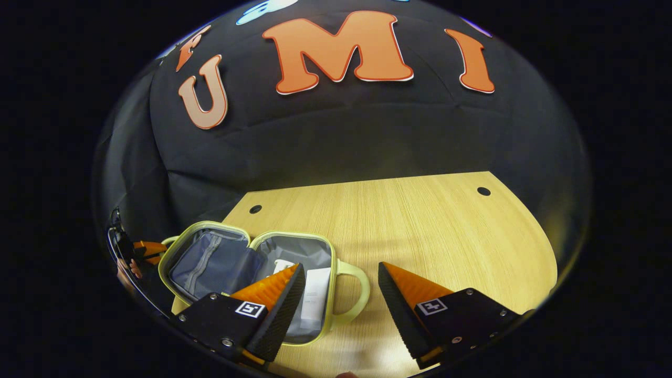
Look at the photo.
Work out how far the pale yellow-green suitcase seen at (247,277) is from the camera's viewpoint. 28.2cm.
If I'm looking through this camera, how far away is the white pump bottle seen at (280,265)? 33.0cm.
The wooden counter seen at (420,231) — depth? 37.5cm.
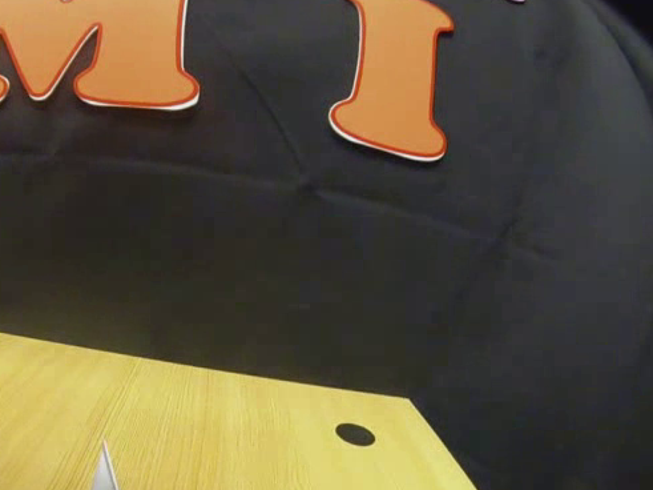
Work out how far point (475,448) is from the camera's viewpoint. 68.0cm.
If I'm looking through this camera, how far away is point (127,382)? 44.9cm.
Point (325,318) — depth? 56.8cm.
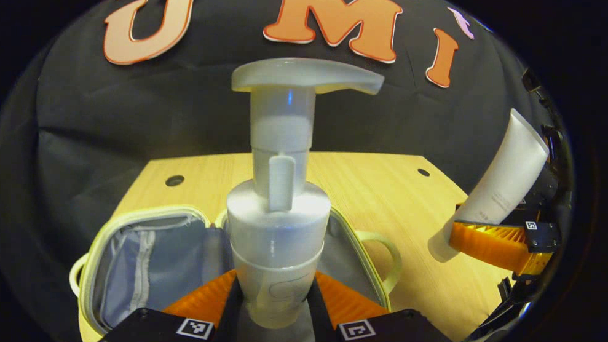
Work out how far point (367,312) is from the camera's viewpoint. 7.5cm.
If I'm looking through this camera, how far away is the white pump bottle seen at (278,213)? 7.7cm.
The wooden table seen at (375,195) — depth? 52.3cm.
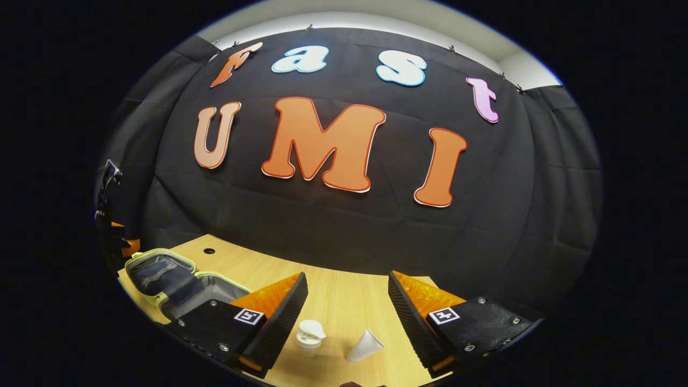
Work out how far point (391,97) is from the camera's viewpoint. 46.8cm.
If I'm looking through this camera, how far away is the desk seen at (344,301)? 45.3cm.
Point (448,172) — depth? 51.2cm.
